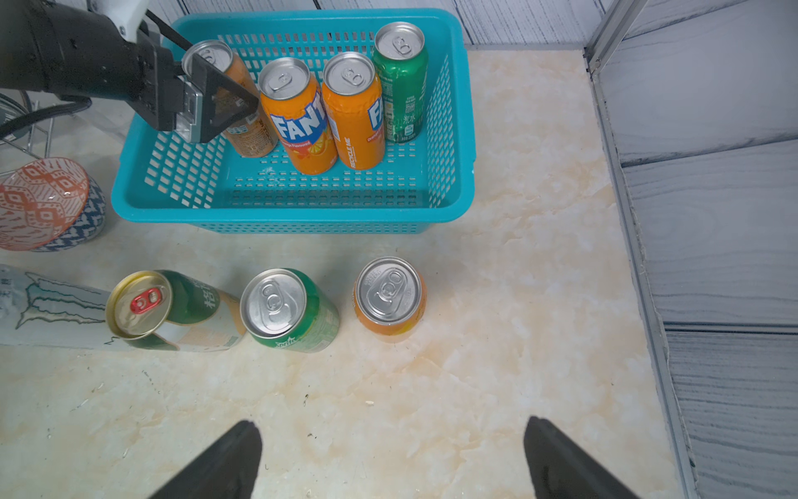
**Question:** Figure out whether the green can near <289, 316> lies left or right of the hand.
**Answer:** Left.

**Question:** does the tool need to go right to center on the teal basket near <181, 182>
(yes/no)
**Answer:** No.

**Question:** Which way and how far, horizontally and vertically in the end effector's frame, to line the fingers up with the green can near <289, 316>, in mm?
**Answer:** Left 84 mm, then down 45 mm.

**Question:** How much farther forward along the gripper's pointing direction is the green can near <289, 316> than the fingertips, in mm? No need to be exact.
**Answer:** About 119 mm.

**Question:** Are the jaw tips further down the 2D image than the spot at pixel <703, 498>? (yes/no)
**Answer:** No.

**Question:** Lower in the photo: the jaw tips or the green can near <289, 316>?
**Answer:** The jaw tips.

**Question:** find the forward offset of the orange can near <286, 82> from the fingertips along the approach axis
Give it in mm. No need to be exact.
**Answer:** About 265 mm.

